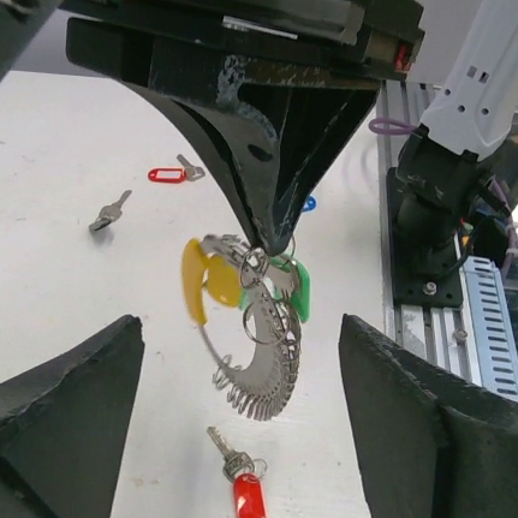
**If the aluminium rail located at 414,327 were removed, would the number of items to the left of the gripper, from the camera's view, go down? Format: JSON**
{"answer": "no"}

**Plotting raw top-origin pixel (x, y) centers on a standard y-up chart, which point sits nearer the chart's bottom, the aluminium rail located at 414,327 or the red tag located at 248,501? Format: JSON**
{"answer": "the aluminium rail"}

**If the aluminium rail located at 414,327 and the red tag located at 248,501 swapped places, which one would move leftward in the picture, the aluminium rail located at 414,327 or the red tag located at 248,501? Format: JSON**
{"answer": "the aluminium rail"}

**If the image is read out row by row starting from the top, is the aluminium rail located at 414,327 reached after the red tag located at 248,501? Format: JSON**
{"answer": "no"}

